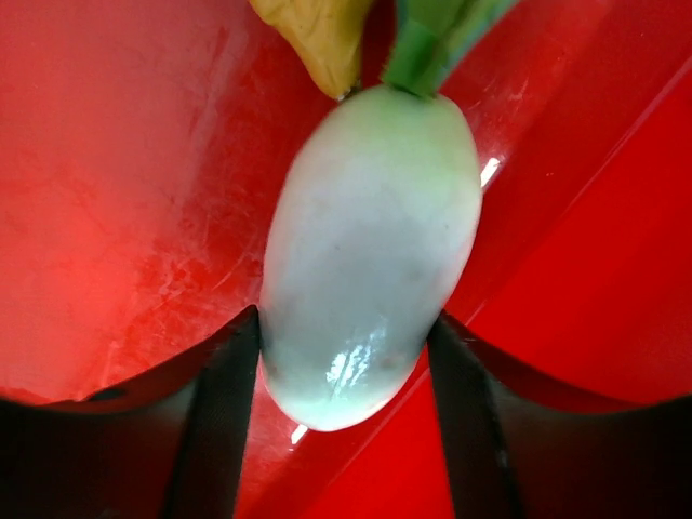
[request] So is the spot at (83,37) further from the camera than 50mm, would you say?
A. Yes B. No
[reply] A
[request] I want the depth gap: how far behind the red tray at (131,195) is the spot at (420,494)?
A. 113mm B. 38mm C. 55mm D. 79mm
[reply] B
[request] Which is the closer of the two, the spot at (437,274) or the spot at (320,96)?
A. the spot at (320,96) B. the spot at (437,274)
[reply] B
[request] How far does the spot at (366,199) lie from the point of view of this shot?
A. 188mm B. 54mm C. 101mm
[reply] C
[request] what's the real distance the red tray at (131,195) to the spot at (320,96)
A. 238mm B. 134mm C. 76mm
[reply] C
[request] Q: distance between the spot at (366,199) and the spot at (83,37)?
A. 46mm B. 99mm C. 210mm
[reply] B
